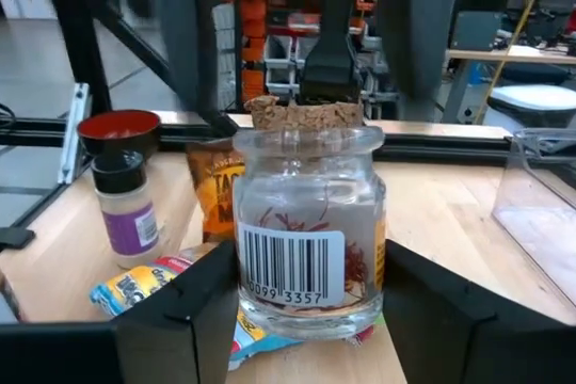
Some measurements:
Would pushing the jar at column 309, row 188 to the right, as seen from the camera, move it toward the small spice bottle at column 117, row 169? no
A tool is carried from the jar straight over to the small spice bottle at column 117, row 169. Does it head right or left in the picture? left
